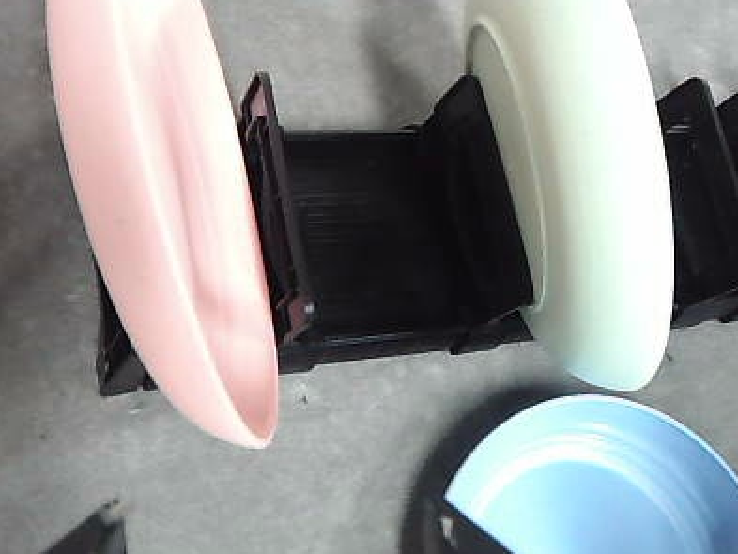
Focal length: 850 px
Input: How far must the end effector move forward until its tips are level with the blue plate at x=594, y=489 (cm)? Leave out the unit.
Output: 26.6
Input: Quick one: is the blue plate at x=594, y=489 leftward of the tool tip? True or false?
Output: False.
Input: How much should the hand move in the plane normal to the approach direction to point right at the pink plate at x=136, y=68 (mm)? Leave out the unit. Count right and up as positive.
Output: -36, 56
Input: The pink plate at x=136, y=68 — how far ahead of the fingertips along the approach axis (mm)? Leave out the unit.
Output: 115
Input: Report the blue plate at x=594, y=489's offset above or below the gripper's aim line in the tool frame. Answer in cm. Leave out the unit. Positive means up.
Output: -15.7
